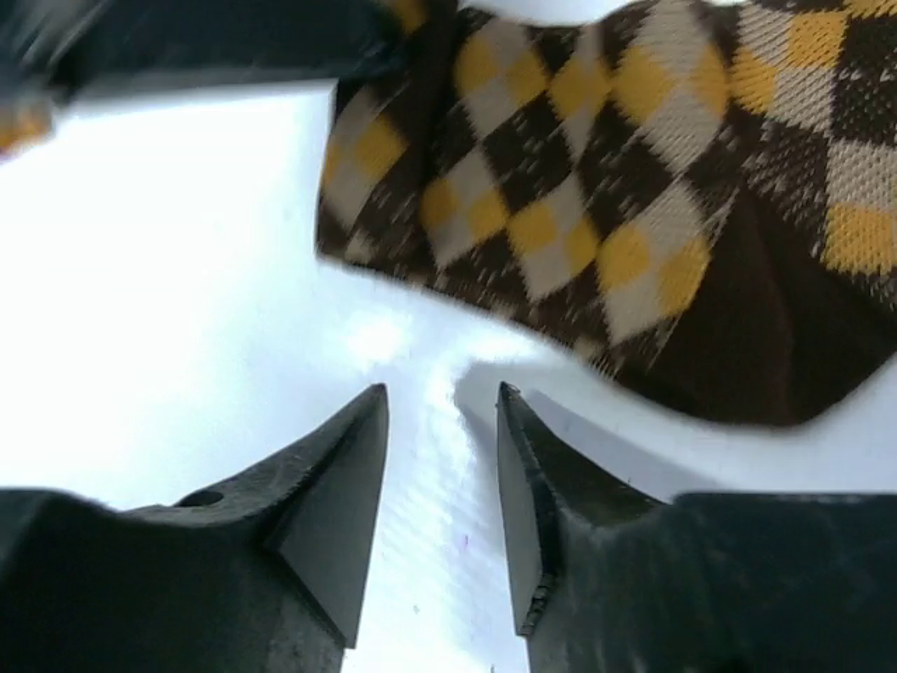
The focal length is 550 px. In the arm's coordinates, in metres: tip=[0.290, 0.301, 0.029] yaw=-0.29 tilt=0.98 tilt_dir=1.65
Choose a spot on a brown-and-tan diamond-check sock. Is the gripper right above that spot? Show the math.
Brown-and-tan diamond-check sock: pixel (655, 185)
Spot straight below the gripper: (470, 396)
Offset right in the picture ≈ 0.055 m
Offset up in the picture ≈ 0.052 m
Picture right, in the arm's axes = (cos(yaw), sin(yaw)) = (cos(-0.29), sin(-0.29)) = (0.958, -0.286)
Picture up, in the arm's axes = (-sin(yaw), cos(yaw)) = (0.286, 0.958)
Move = offset right × picture right + offset up × picture up = 0.055 × (0.958, -0.286) + 0.052 × (0.286, 0.958) = (0.068, 0.034) m
Target = tip + move = (0.290, 0.301) + (0.068, 0.034) = (0.358, 0.335) m
Distance to move = √(0.068² + 0.034²) = 0.076 m
Lined up (within 0.02 m)? 0.076 ≥ 0.02, so no
